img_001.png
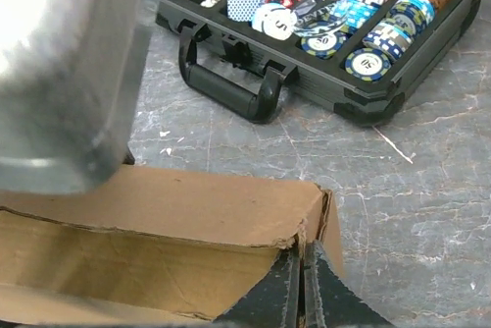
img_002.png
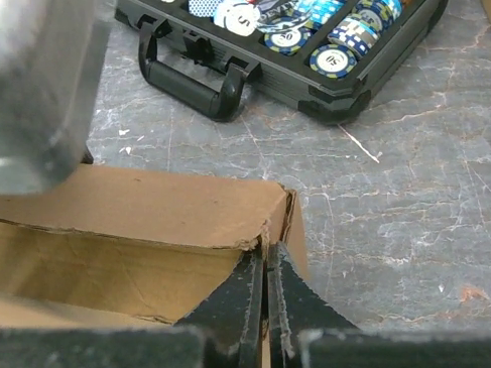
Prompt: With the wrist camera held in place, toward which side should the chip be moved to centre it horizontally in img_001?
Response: Left

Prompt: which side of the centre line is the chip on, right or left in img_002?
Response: Right

